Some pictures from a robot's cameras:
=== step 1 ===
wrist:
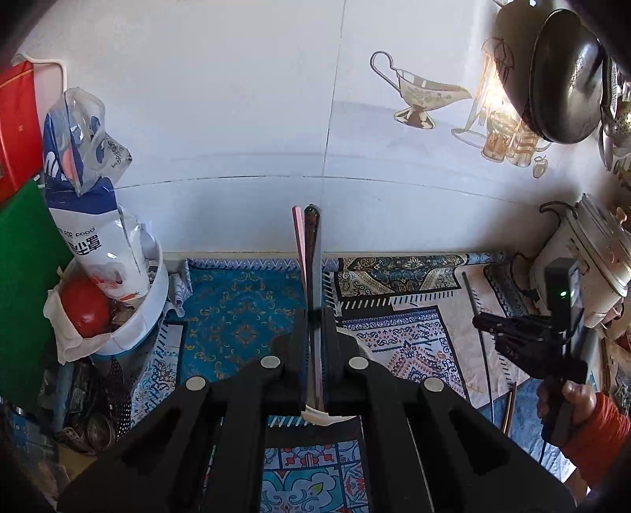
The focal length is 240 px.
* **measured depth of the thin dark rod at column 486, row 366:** 29.4 centimetres
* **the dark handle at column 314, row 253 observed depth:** 11.7 centimetres
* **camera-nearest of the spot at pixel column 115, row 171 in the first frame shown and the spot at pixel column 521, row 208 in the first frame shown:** the spot at pixel column 115, row 171 in the first frame shown
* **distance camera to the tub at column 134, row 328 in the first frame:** 20.0 centimetres
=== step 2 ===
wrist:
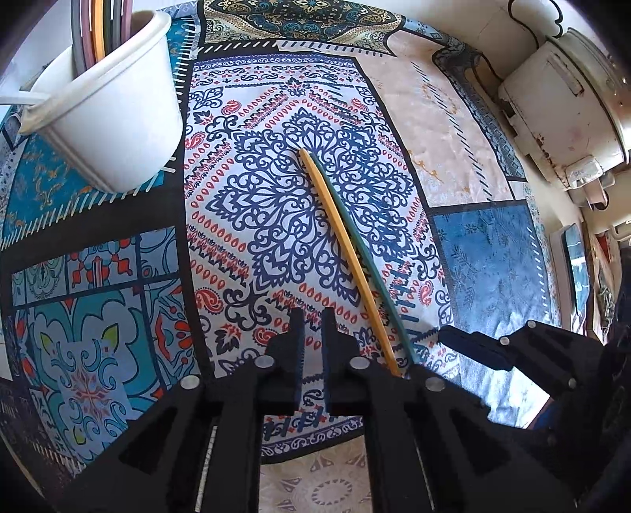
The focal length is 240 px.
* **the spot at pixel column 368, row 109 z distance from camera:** 18.7 centimetres
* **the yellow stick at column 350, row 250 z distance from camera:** 14.5 centimetres
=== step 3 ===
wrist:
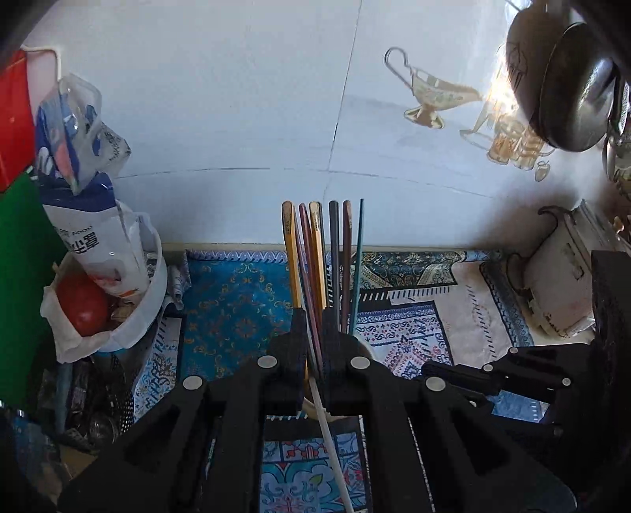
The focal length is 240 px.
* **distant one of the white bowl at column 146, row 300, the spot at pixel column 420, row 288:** the spot at pixel column 420, row 288
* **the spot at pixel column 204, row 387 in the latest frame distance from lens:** 6.4 centimetres
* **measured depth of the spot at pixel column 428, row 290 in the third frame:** 39.9 centimetres
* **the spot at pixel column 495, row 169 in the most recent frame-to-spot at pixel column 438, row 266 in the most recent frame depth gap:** 15.8 centimetres
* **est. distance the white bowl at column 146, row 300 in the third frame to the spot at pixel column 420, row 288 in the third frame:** 41.4 centimetres
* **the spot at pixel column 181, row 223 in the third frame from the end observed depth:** 30.7 centimetres
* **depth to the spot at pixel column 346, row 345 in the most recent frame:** 9.1 centimetres
